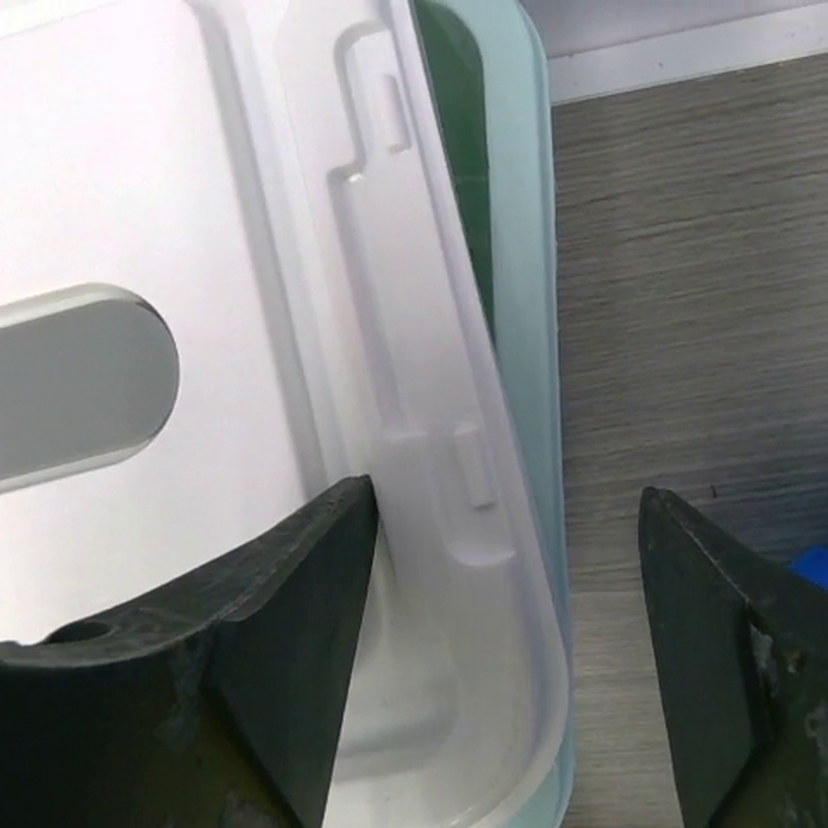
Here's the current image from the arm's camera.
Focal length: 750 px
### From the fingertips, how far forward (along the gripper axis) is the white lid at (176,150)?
69 mm

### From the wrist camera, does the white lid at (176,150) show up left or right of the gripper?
Left

